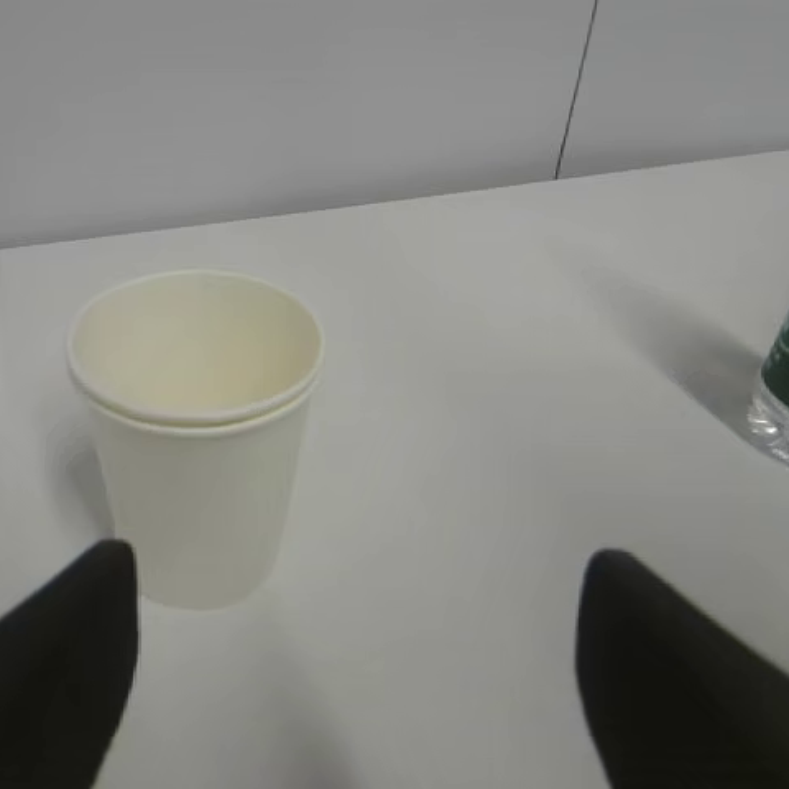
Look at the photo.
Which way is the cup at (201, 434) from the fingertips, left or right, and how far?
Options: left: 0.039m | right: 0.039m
left: 0.039m

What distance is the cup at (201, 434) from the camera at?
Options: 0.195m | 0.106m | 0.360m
0.195m

